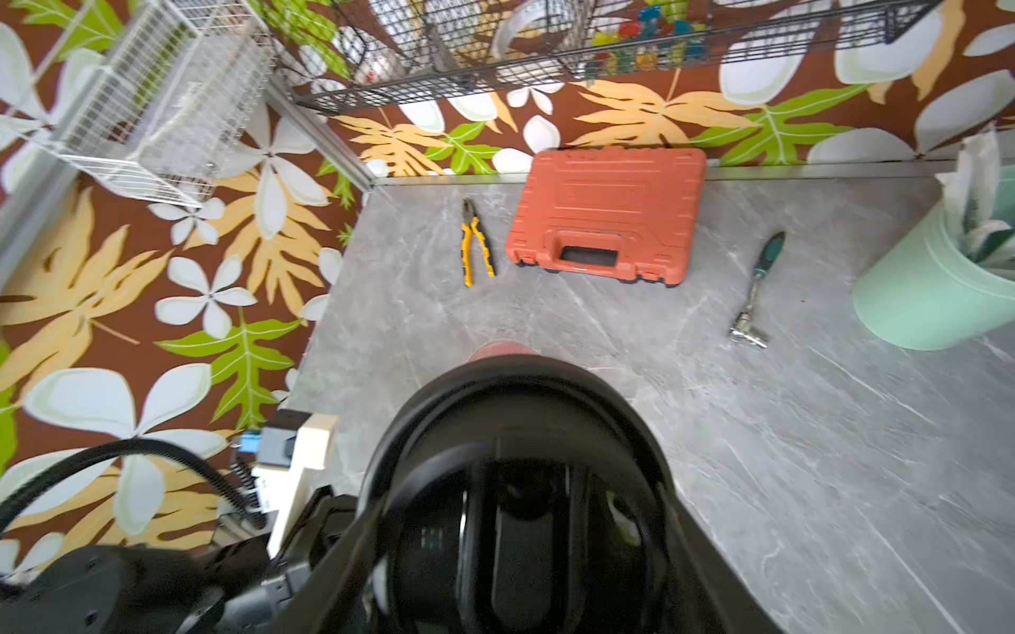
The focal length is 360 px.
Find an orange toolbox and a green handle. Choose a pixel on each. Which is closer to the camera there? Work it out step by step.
Orange toolbox: pixel (608, 207), depth ≈ 52.5 cm
Green handle: pixel (773, 245), depth ≈ 45.9 cm
Compare the depths: 45.9 < 52.5
Closer to the camera: green handle
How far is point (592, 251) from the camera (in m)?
0.539
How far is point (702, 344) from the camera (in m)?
0.473
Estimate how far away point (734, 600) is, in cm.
6.4
